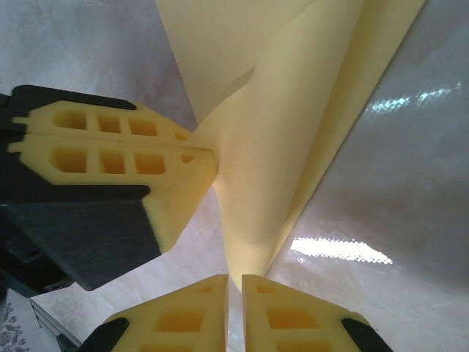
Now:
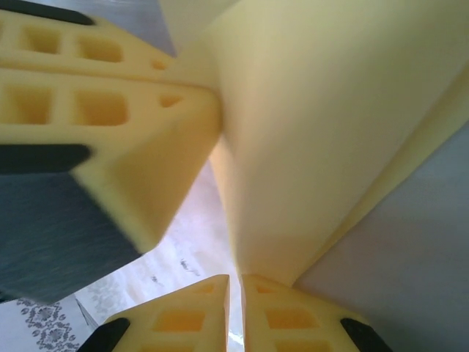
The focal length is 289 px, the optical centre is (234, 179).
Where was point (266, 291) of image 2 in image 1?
on the gripper
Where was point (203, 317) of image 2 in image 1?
on the gripper
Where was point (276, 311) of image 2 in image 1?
on the gripper
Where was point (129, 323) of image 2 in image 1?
on the gripper
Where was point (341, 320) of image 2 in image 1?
on the gripper
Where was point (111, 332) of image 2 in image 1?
on the gripper
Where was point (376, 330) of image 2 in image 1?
on the gripper
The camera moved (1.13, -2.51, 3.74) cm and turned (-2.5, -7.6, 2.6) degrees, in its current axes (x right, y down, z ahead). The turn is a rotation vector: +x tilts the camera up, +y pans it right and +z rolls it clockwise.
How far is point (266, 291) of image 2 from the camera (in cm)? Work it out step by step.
Match in image 1: it moves with the camera, so can't triangulate
Estimated depth ≈ 7.7 cm
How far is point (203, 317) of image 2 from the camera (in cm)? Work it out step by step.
Match in image 1: it moves with the camera, so can't triangulate
Estimated depth ≈ 6.6 cm
